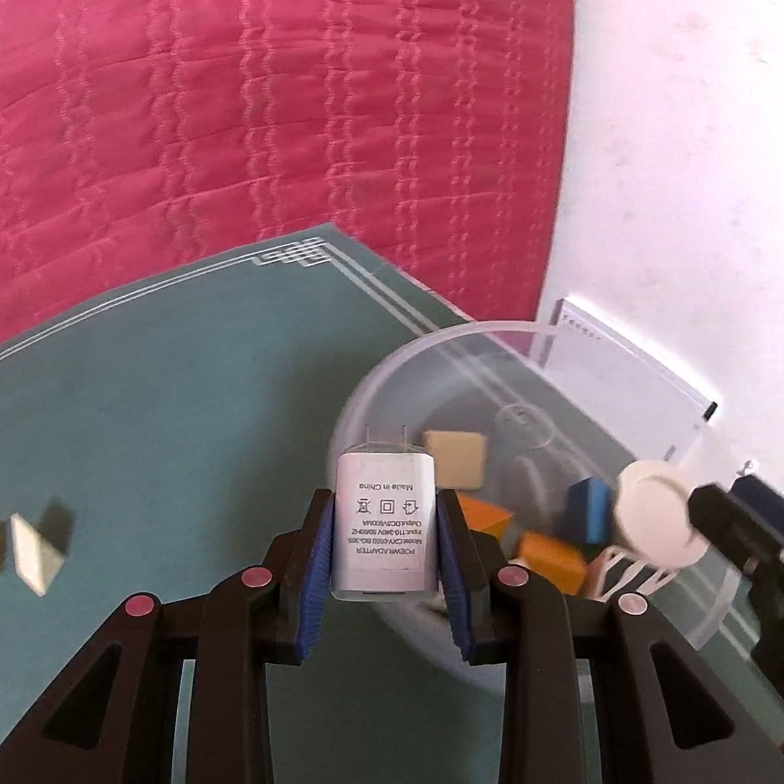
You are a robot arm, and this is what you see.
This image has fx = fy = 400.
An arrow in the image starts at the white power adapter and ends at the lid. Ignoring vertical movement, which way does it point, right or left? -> right
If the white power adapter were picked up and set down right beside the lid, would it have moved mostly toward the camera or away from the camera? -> away from the camera
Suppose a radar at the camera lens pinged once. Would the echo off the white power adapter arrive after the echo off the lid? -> no
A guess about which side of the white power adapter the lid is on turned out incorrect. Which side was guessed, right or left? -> left
